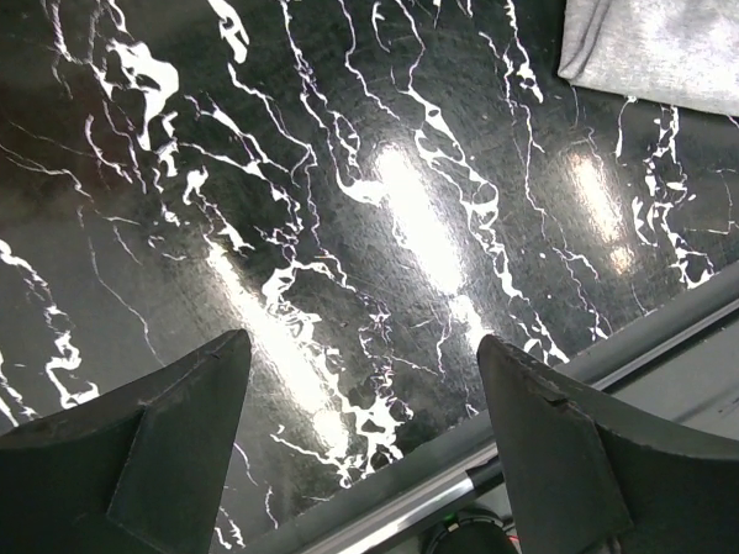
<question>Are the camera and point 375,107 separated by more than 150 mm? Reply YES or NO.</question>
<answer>YES</answer>
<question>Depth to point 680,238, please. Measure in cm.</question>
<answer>34.6 cm</answer>
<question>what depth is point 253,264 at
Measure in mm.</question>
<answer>297 mm</answer>
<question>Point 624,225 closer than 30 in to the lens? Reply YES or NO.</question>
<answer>YES</answer>
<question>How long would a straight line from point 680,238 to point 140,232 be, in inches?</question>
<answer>14.4 in</answer>
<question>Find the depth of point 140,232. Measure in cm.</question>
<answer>28.3 cm</answer>
